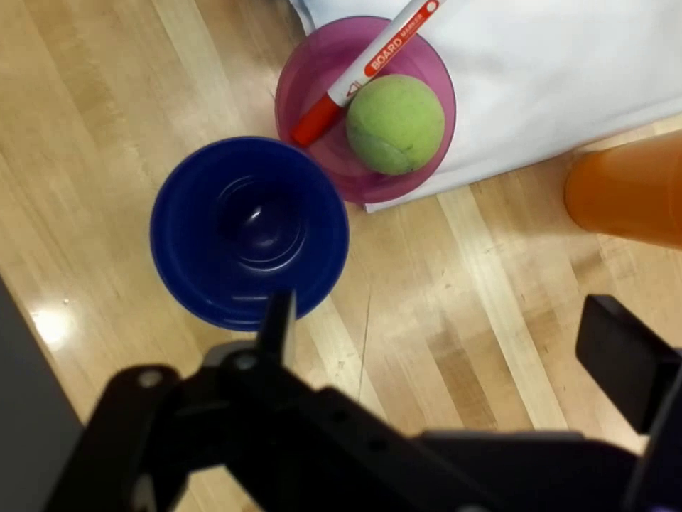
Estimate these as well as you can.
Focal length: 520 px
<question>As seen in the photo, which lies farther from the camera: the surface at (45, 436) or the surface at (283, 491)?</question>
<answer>The surface at (45, 436)</answer>
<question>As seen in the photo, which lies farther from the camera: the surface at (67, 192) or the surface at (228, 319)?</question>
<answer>The surface at (67, 192)</answer>
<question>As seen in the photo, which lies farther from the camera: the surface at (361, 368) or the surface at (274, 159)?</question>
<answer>The surface at (361, 368)</answer>
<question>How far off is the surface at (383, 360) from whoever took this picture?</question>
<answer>About 411 mm</answer>
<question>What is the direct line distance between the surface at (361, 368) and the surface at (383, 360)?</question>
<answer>About 19 mm</answer>
